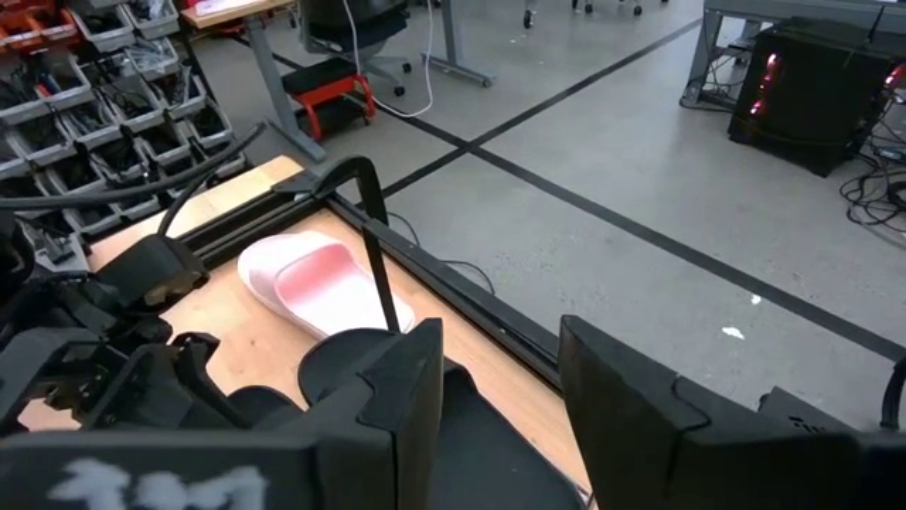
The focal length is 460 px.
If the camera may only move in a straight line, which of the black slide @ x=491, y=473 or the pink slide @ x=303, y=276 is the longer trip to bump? the pink slide
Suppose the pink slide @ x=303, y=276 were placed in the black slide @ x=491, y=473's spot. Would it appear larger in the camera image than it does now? yes
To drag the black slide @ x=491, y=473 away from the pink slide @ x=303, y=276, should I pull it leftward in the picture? no
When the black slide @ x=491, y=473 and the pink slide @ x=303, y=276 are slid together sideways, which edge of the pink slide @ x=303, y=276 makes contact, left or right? right
